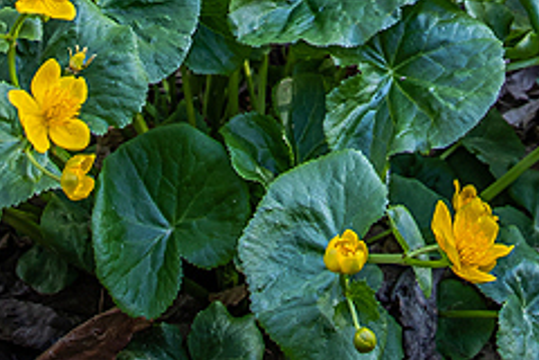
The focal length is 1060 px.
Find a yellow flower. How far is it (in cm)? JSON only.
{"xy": [468, 235], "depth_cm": 41.1}
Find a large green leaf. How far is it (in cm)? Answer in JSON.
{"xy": [306, 275], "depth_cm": 42.8}
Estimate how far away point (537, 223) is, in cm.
55.5
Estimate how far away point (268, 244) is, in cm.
42.7
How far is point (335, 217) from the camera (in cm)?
43.6
